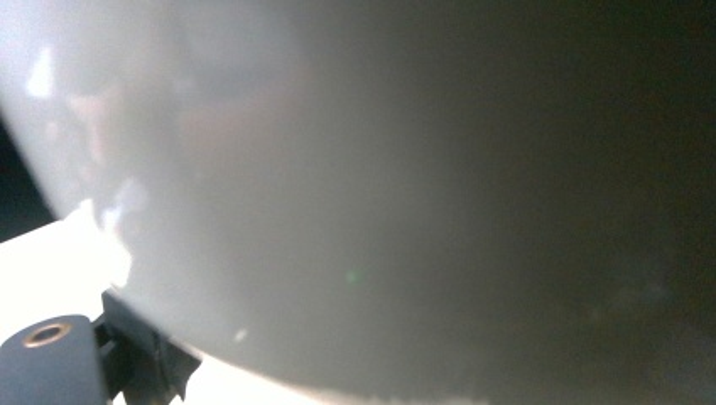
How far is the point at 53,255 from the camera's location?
41.7 centimetres

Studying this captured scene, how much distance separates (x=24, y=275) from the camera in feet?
1.27

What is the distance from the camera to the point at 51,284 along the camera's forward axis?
1.230 ft
